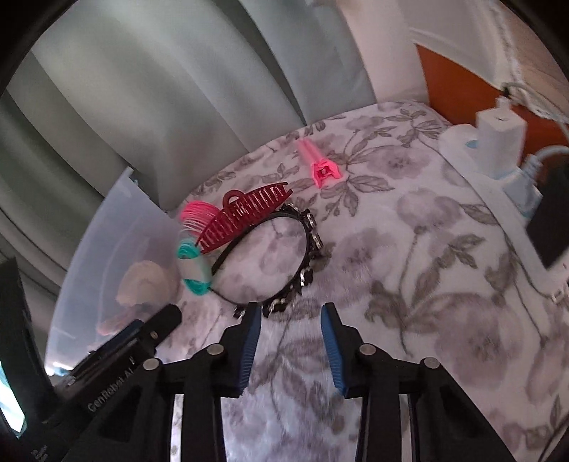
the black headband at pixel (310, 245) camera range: 202 mm
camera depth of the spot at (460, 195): 150 mm
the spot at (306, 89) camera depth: 266 mm
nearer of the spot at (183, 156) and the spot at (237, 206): The spot at (237, 206)
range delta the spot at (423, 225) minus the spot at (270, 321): -30 mm
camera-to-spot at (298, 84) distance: 257 mm
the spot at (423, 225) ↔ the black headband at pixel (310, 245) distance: 104 mm
